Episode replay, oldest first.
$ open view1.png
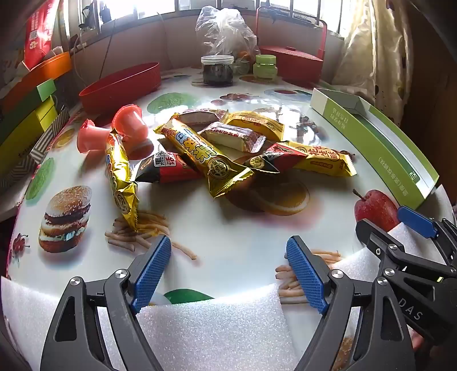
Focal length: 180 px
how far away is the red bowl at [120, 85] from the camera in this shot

about 24.7 centimeters

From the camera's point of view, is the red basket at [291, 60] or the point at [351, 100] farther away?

the red basket at [291, 60]

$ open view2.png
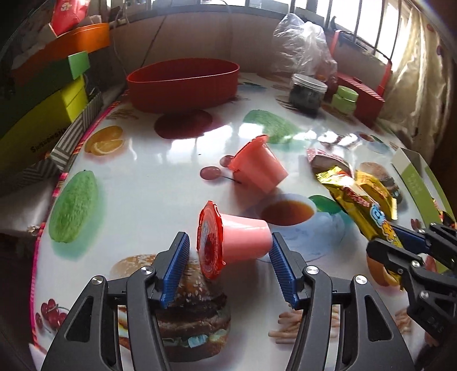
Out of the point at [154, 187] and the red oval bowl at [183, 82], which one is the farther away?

the red oval bowl at [183, 82]

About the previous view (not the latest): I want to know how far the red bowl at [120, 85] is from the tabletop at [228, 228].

about 33.3 centimeters

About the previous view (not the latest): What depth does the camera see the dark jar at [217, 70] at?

about 30.1 centimeters

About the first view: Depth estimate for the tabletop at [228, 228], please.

about 12.9 centimeters

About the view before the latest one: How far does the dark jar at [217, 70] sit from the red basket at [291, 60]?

about 21.7 centimeters

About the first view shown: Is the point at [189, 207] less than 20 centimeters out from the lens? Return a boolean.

true

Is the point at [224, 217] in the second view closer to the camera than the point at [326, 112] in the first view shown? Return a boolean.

true

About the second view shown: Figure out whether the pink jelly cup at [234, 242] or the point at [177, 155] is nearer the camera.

the pink jelly cup at [234, 242]

